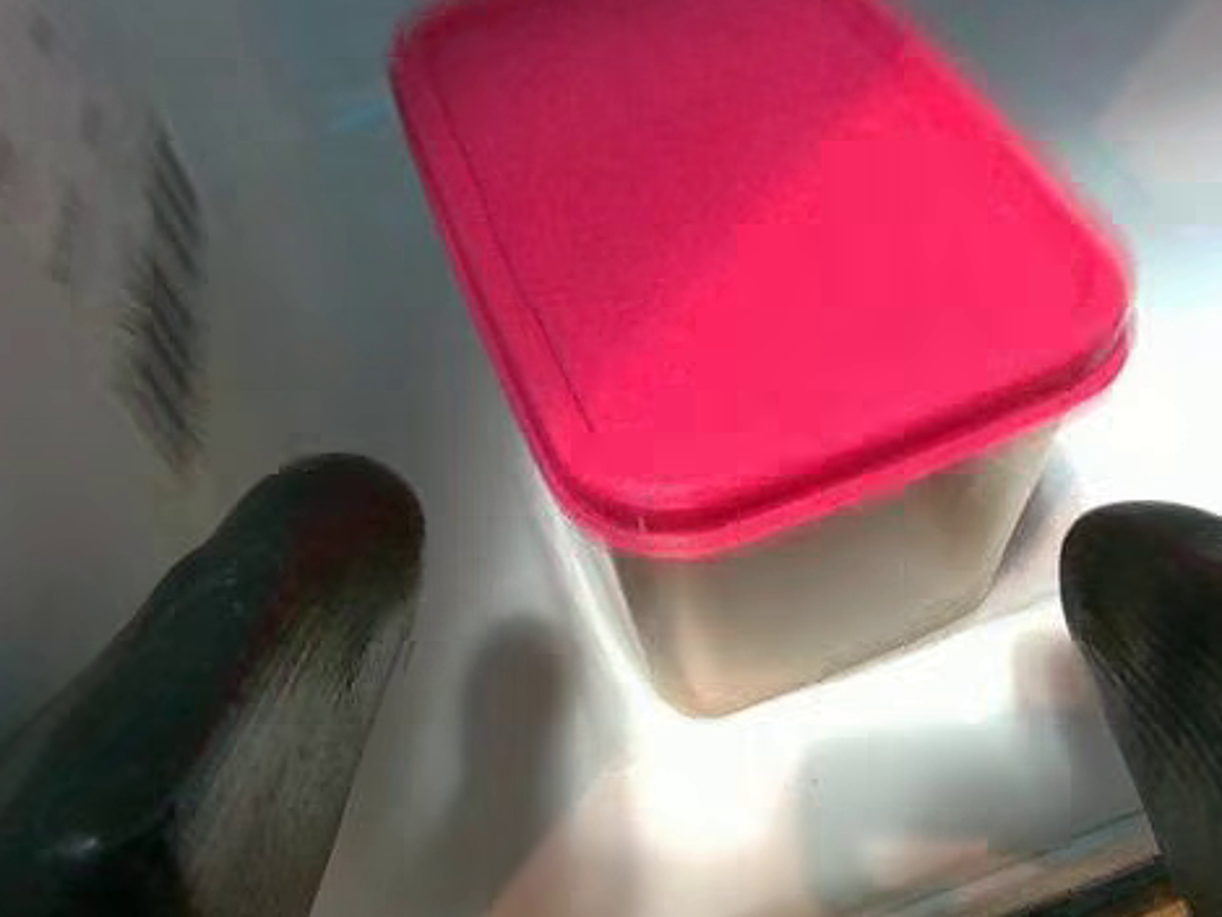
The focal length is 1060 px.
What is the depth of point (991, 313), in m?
0.09
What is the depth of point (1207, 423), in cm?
15.8
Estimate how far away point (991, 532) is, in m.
0.12
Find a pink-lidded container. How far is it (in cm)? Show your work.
Pixel: (769, 277)
Edge pixels: (510, 390), (1038, 167)
Size in pixels = sqrt((1038 - 510)^2 + (390 - 167)^2) = 573 px
True size ≈ 5.5 cm
Distance = focal length * true size / size in pixels = 1060 * 5.5 / 573 = 10.2 cm
